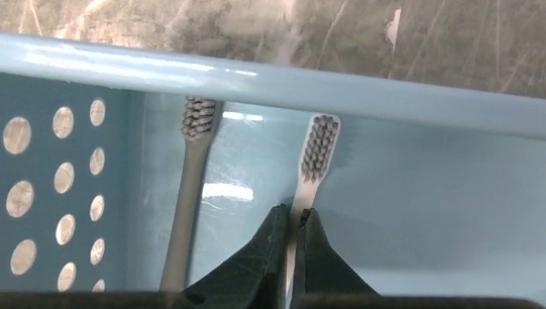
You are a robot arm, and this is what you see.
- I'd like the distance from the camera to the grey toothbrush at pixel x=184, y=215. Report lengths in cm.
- 15.3 centimeters
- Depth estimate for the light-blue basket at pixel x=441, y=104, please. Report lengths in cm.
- 6.0 centimeters
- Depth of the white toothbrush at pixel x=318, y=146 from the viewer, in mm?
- 144 millimeters
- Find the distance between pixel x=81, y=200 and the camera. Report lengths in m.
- 0.128 meters
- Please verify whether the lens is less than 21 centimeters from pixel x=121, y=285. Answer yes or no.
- yes
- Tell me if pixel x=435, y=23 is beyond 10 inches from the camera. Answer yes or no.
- no
